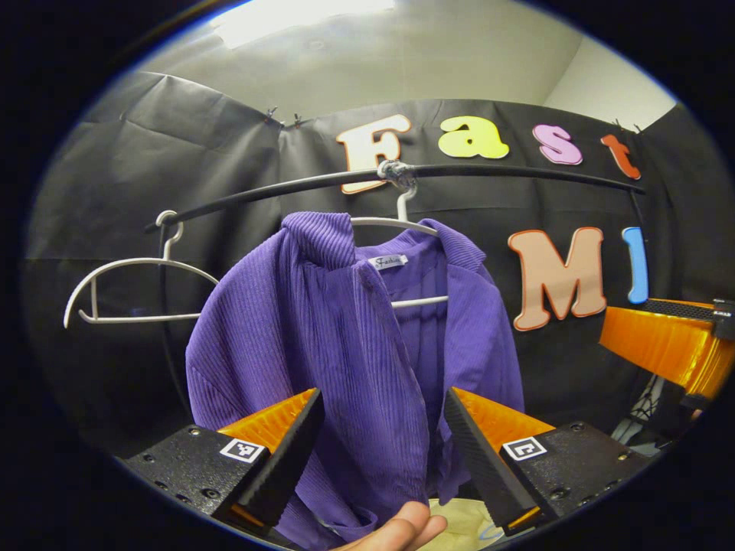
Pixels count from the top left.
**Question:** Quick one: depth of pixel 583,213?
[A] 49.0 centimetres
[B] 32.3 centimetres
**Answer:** A

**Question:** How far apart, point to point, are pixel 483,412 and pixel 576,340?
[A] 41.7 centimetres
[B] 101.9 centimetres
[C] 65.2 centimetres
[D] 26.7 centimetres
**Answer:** C

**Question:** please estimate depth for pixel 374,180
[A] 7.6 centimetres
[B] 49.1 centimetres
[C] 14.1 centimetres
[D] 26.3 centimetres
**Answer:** D

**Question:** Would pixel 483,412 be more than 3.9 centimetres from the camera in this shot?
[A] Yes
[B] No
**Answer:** A

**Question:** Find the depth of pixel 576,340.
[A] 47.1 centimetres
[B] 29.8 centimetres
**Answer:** A

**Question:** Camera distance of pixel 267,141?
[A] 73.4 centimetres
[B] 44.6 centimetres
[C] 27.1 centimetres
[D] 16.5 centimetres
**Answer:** A

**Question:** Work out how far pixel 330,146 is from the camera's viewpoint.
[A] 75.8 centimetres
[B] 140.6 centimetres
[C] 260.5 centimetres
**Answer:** A

